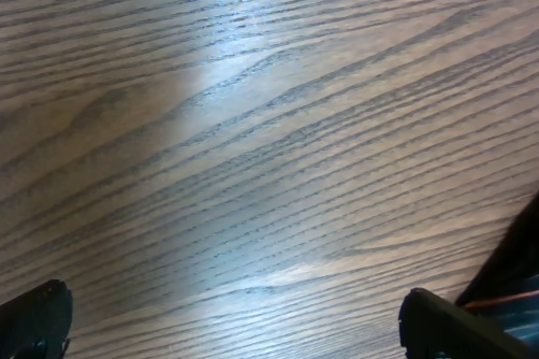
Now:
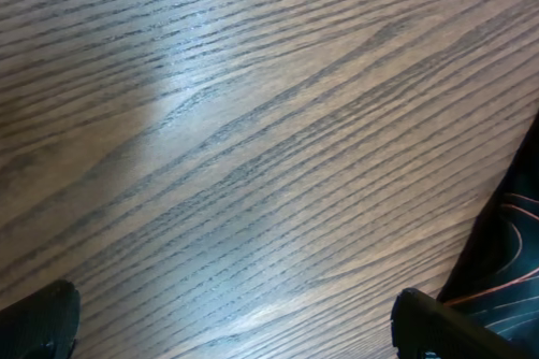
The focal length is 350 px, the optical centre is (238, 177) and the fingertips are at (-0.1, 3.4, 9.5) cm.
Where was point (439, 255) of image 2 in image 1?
[475, 248]
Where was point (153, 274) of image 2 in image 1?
[207, 216]
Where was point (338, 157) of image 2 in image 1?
[392, 134]
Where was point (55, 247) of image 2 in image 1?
[129, 177]
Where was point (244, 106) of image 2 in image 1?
[312, 73]
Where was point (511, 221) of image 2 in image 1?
out of view
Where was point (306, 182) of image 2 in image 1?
[358, 153]
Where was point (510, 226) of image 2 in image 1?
out of view
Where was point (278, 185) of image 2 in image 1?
[332, 152]
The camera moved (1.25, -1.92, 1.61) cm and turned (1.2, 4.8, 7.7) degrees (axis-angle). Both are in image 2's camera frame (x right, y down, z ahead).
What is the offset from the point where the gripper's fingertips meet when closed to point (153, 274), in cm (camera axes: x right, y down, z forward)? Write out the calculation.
Match in image 1: (207, 216)
Lens distortion: small
Without the rotation = (207, 216) rotated by (-1.2, -4.8, -7.7) degrees = (183, 230)
Disparity in y = 230 - 274 = -44 px
Pixels from centre = 230 - 177 = 53 px
Depth = (focal length * move down - pixels from centre * move ahead) / disparity = (350 * (-1.92) - 53 * 1.61) / (-44) = (-672 - 85.33) / (-44) = -757.33 / (-44) = 17.2 cm
Right of the camera = (x - centre x) * depth / focal length = (153 - 238) * 17.2 / 350 = -4.2 cm
Down from the camera = (y - centre y) * depth / focal length = (274 - 177) * 17.2 / 350 = 4.8 cm
Offset = (right, down, depth) - fingertips = (-4.2, 4.8, 17.2) - (-0.1, 3.4, 9.5) = (-4.1, 1.4, 7.7) cm
Between the fingers? no
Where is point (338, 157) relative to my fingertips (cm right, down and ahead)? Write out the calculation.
Match in image 1: (392, 134)
Lens distortion: small
Without the rotation = (392, 134) rotated by (-1.2, -4.8, -7.7) degrees = (352, 125)
Disparity in y = 125 - 157 = -32 px
Pixels from centre = 125 - 177 = -52 px
Depth = (focal length * move down - pixels from centre * move ahead) / disparity = (350 * (-1.92) - (-52) * 1.61) / (-32) = (-672 - (-83.72)) / (-32) = -588.28 / (-32) = 18.4 cm
Right of the camera = (x - centre x) * depth / focal length = (338 - 238) * 18.4 / 350 = 5.3 cm
Down from the camera = (y - centre y) * depth / focal length = (157 - 177) * 18.4 / 350 = -1.1 cm
Offset = (right, down, depth) - fingertips = (5.3, -1.1, 18.4) - (-0.1, 3.4, 9.5) = (5.4, -4.5, 8.9) cm
Between the fingers? no
